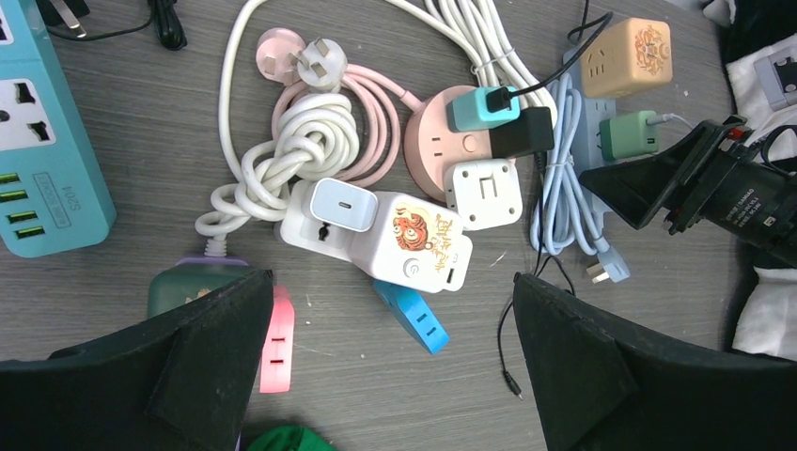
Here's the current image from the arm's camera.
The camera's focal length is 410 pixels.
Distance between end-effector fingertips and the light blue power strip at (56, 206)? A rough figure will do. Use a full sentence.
The straight-line distance between the gripper tips and the light blue power strip at (56, 206) is 0.21 m.
